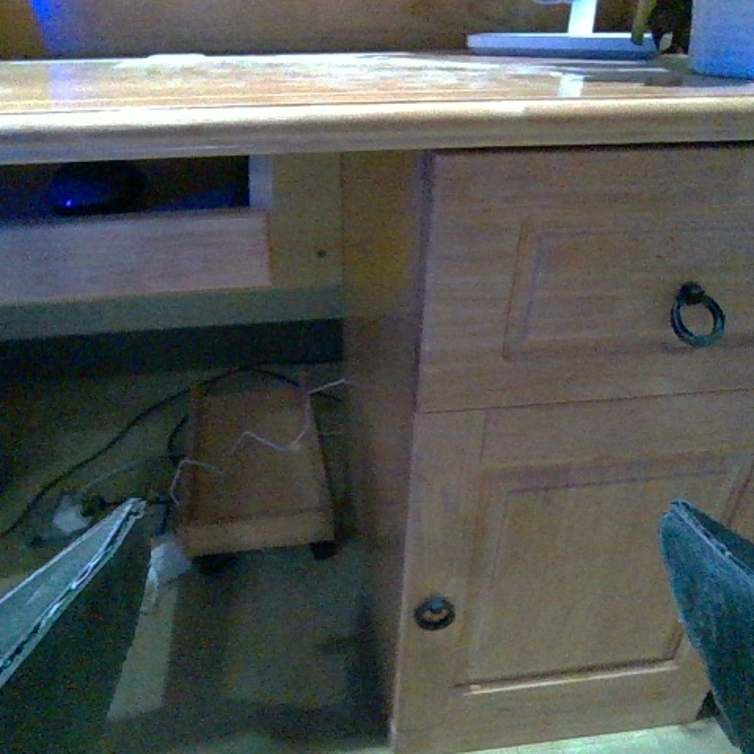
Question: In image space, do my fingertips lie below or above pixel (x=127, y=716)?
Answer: The fingertips appear above pixel (x=127, y=716) in the photo.

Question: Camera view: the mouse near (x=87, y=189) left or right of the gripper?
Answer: To reach the mouse near (x=87, y=189), the hand has to go left.

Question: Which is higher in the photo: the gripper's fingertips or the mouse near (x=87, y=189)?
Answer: In the photo, the mouse near (x=87, y=189) appears higher than the gripper's fingertips.

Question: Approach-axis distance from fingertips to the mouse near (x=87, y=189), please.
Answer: Along the gripper's pointing direction, the mouse near (x=87, y=189) lies ahead of the fingertips by 310 mm.

